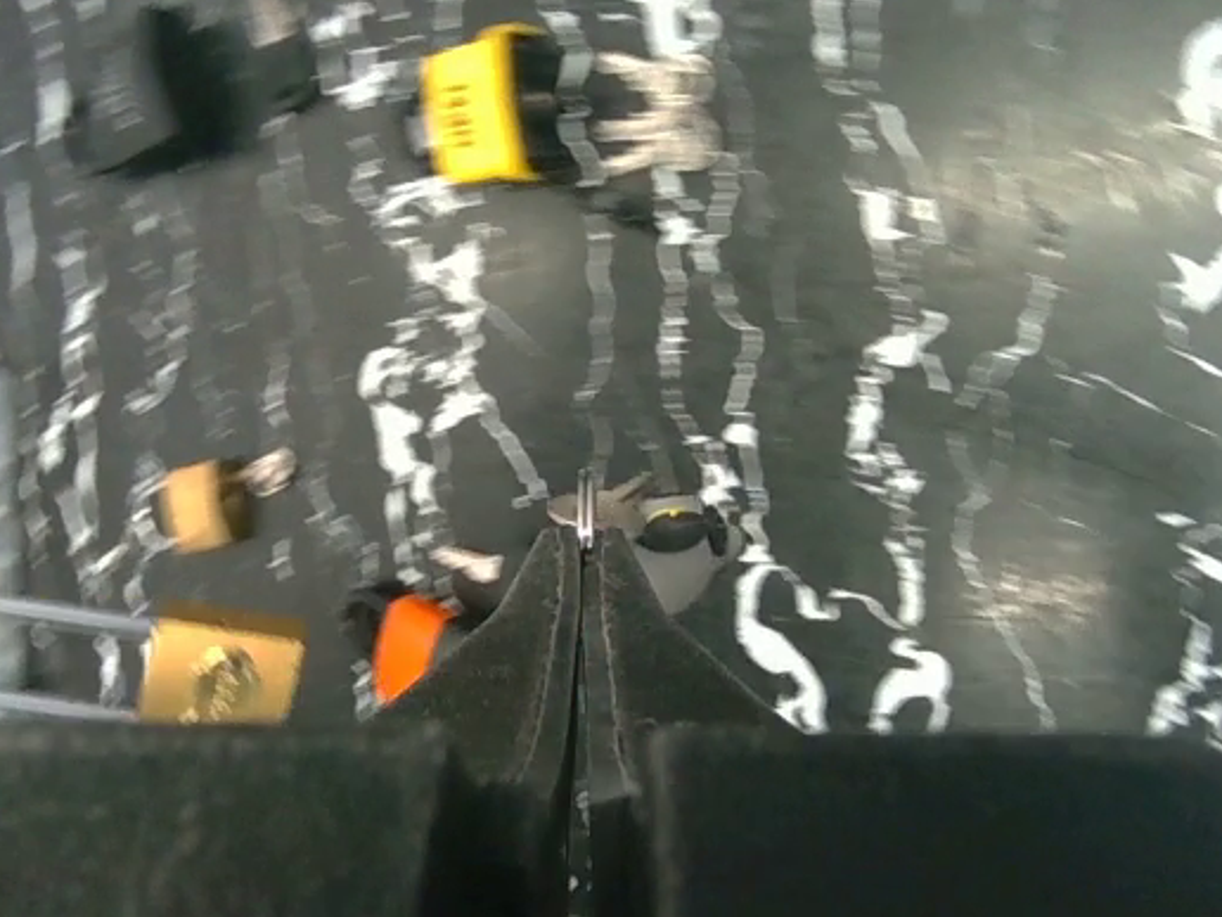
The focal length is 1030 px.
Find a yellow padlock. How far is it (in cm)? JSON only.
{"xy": [491, 103], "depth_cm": 33.0}
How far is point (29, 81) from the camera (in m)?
0.490
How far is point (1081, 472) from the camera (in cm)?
28.3
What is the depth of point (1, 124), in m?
0.503
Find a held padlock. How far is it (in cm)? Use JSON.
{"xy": [221, 671], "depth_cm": 18.3}
